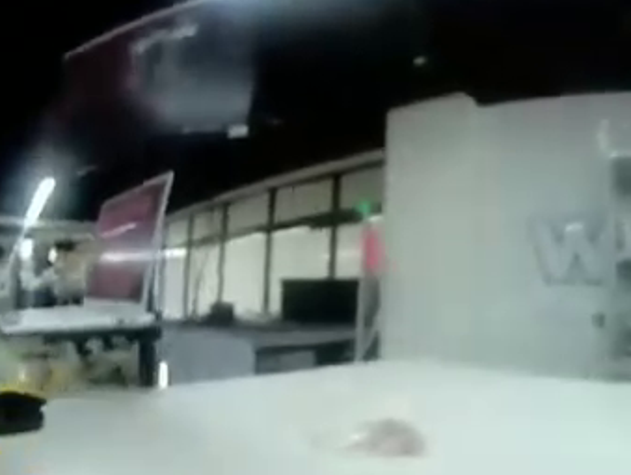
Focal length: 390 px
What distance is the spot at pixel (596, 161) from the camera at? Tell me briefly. I'd estimate 2.4 meters.
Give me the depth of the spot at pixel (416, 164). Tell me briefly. I'd estimate 3.3 meters.
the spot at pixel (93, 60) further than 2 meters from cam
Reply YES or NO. NO.
